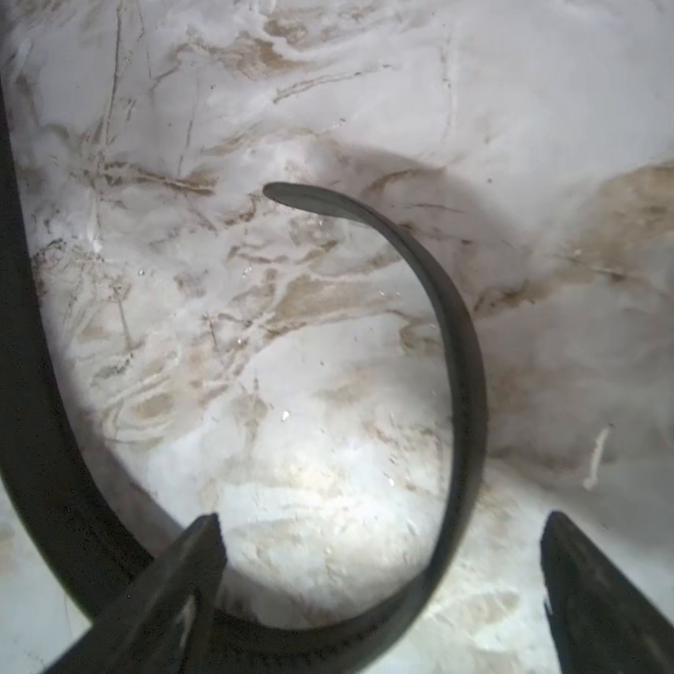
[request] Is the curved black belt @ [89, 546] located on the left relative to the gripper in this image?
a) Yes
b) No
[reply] a
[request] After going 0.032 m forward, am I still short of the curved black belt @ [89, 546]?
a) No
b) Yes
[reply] b
